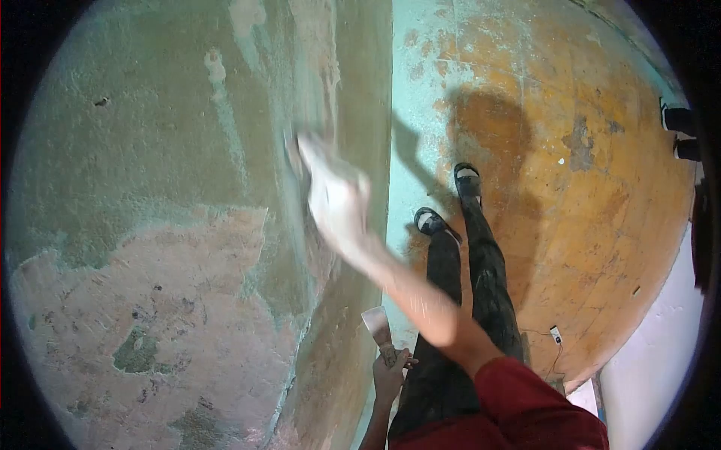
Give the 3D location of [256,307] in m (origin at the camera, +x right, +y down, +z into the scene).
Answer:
(-0.104, 0.073, 0.212)

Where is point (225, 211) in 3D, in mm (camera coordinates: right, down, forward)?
(-104, -20, 158)

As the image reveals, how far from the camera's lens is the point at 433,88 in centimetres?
77.4

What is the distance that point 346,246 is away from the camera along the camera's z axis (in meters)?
0.279

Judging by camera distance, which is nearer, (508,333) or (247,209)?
(247,209)

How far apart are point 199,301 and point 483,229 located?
765 mm

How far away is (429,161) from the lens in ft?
3.060

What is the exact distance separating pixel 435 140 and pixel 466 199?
28.5cm

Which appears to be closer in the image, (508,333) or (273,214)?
(273,214)

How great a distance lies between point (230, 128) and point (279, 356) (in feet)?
0.880

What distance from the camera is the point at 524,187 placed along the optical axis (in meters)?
0.848

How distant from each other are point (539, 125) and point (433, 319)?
38.59 inches

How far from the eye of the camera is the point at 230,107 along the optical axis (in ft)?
0.446

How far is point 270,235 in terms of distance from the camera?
0.227m

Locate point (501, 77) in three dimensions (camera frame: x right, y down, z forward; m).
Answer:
(0.597, -0.660, 0.647)

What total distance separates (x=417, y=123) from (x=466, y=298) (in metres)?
0.737

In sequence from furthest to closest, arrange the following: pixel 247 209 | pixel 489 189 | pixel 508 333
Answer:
pixel 489 189
pixel 508 333
pixel 247 209

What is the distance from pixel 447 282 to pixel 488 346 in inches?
22.53

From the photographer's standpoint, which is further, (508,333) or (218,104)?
(508,333)

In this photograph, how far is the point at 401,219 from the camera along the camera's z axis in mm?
1100

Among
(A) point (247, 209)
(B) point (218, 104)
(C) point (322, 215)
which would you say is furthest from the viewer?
(C) point (322, 215)

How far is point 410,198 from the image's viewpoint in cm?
104.8

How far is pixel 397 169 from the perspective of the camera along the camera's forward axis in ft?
3.300
